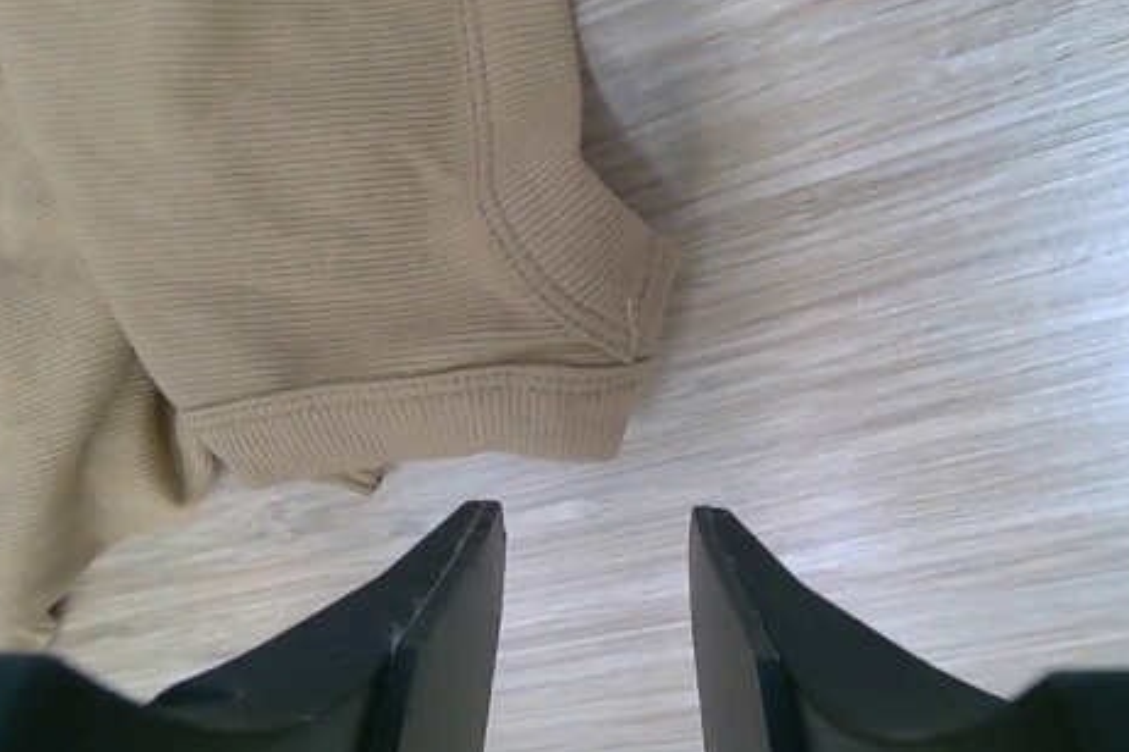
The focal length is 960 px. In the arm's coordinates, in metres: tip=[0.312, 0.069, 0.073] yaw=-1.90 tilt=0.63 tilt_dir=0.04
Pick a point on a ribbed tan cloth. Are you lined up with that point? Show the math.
Ribbed tan cloth: pixel (204, 177)
Going straight down, the gripper lands at: (666, 420)
Error right in the image ≈ -0.088 m
Error up in the image ≈ 0.051 m
Image right, in the arm's axes = (cos(yaw), sin(yaw)) = (cos(-1.90), sin(-1.90)) = (-0.323, -0.946)
Image up, in the arm's axes = (-sin(yaw), cos(yaw)) = (0.946, -0.323)
Move = error right · image right + error up · image up = -0.088 · (-0.323, -0.946) + 0.051 · (0.946, -0.323) = (0.077, 0.067) m
New position = tip + move = (0.312, 0.069) + (0.077, 0.067) = (0.389, 0.136) m
Distance to move = √(0.077² + 0.067²) = 0.102 m
Lined up (within 0.02 m)? 0.102 ≥ 0.02, so no
